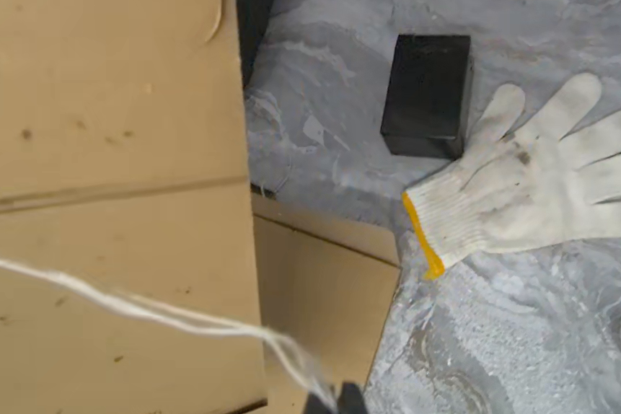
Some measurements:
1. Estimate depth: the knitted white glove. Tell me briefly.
Measured from the camera, the knitted white glove is 0.413 m away.
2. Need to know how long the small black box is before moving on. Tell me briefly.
The span of the small black box along its longest direction is 0.109 m.
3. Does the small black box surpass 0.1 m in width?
No.
